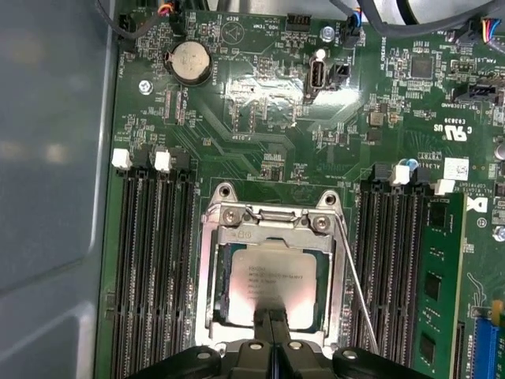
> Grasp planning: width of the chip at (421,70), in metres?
0.011 m
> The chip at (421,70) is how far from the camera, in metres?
0.166 m
